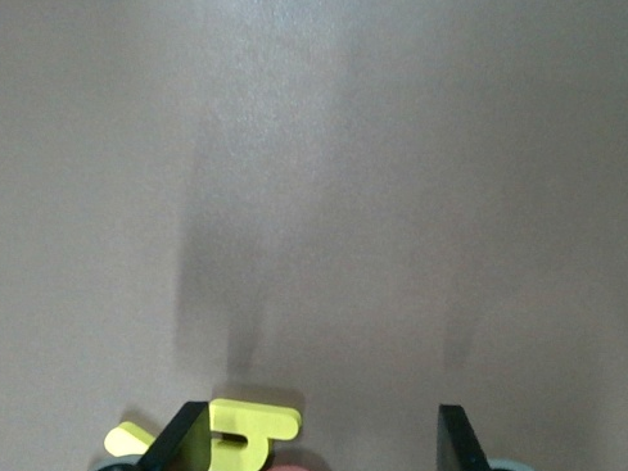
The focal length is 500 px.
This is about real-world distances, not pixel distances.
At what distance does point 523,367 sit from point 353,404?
6.2 cm

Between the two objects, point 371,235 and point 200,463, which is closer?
point 200,463

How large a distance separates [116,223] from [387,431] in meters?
0.12

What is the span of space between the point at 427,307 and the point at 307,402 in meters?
0.05

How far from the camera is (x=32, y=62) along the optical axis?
18.6cm

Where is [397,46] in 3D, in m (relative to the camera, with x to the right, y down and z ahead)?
(0.030, -0.067, 0.177)

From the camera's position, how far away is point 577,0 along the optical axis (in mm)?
172

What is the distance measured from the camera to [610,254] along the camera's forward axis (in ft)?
0.56

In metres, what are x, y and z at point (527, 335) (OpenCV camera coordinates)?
(0.076, 0.036, 0.171)

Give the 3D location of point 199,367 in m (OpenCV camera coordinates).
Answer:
(-0.040, 0.047, 0.179)

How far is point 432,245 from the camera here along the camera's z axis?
0.571 ft

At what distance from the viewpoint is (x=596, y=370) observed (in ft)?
0.55

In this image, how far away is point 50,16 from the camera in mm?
186

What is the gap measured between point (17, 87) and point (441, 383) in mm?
184

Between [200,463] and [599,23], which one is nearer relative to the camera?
[200,463]

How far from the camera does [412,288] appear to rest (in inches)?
6.86

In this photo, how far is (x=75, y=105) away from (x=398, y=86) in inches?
4.54

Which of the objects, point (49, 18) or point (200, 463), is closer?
point (200, 463)

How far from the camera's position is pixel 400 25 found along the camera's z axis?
0.18 metres

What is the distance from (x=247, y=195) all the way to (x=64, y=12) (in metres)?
0.09

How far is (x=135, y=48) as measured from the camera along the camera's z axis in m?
0.18
